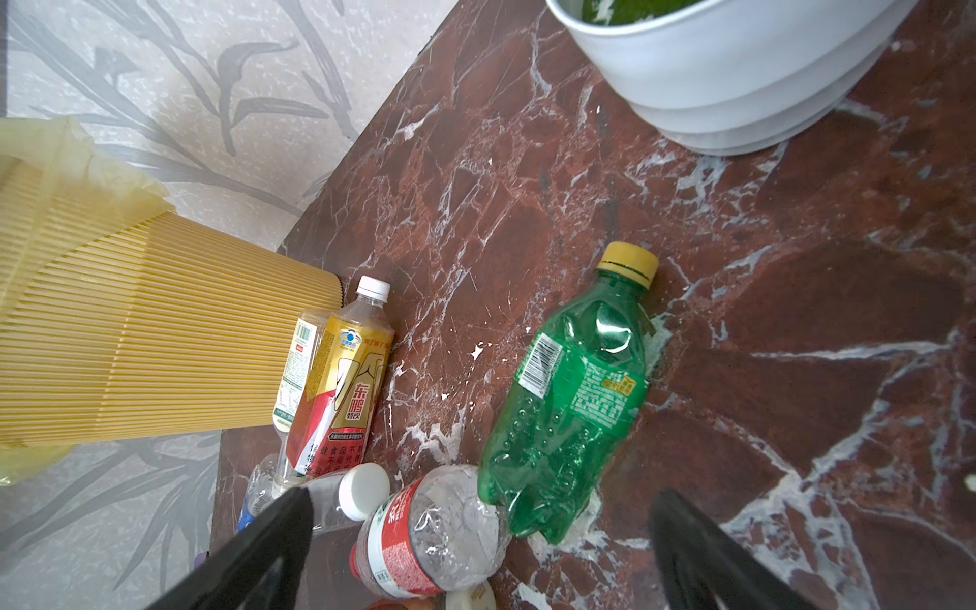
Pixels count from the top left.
**Treating the image as a 2D array with row 0 at the bottom, is the green bottle at 577,390 in a lower-numbered row than the yellow cap at 625,259? Return JSON.**
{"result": "yes"}

**In a NumPy image array indexed as img[row, col] with row 0 at the top, is the row index of the yellow cap at 625,259 smaller than that of the green bottle at 577,390? Return JSON.**
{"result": "yes"}

**Which edge of the image, left or right, is the yellow cap at 625,259 closer to than the gripper is? Return JSON.**
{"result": "right"}

